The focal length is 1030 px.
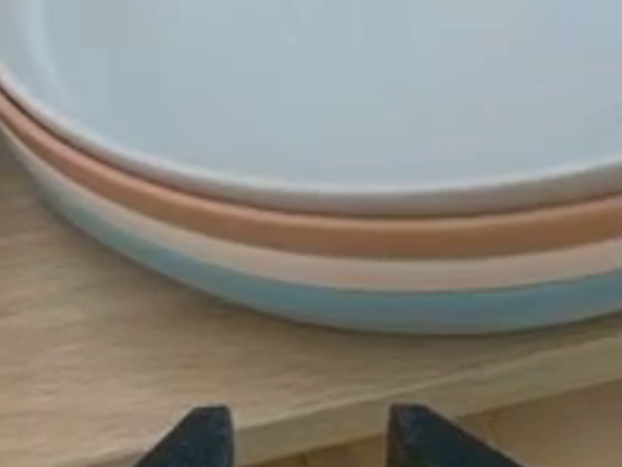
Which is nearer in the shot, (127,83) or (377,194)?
(377,194)

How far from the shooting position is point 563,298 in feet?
0.486

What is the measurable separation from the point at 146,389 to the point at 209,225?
3.5 cm

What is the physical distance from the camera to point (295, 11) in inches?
7.82

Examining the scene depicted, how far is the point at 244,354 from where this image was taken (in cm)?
16.9

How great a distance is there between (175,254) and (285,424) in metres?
0.032

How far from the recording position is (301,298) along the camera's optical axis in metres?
0.156

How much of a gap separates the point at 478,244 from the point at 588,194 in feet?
0.051

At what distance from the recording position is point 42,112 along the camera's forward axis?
0.153m

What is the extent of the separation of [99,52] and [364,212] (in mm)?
77

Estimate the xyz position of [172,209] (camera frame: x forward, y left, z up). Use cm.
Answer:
(14.8, 2.1, 0.3)

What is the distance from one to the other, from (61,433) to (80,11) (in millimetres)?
82

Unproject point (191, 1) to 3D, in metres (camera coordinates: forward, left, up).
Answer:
(0.200, 0.024, 0.045)

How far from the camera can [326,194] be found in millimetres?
137

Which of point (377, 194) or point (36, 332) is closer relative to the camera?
point (377, 194)

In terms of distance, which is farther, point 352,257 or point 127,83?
point 127,83

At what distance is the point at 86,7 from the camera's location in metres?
0.197

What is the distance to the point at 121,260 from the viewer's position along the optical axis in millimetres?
185

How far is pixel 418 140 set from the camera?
178 mm

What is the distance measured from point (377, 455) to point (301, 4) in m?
0.087

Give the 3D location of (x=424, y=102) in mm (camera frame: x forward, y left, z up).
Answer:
(183, -19, 23)
